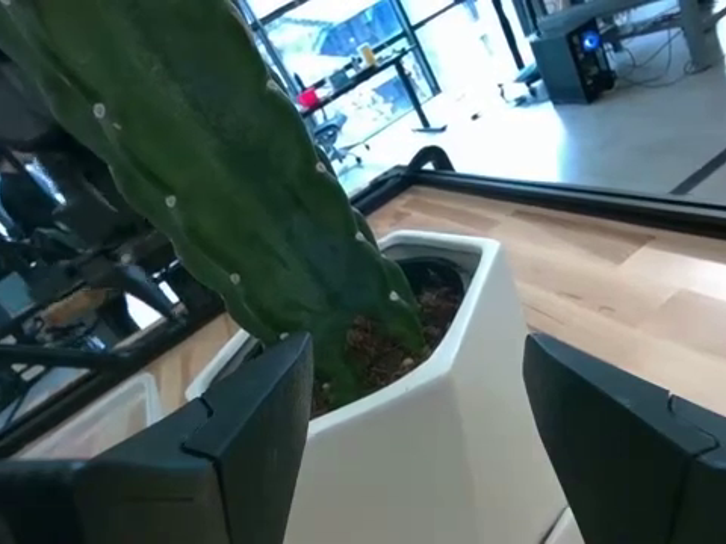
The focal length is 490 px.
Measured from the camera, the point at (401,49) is 3435 mm away.
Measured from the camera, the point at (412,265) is 235 mm away.
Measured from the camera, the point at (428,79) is 3558 mm away.
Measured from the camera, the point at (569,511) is 217 mm away.
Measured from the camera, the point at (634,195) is 399 mm away.
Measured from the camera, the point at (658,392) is 74 mm away.
